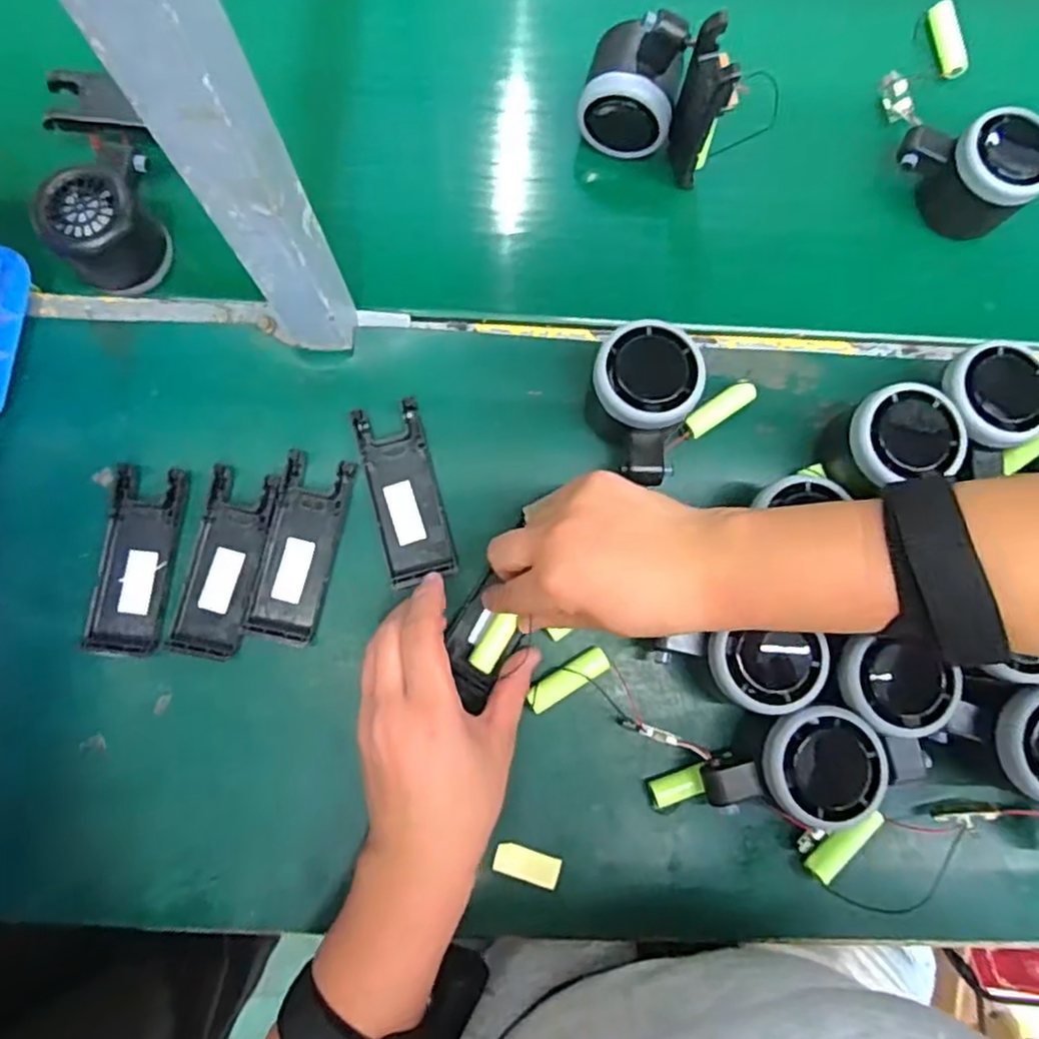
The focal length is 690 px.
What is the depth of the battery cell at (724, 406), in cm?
40.2
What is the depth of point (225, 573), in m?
0.377
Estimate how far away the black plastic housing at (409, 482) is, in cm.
39.2
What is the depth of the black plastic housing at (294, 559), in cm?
38.2
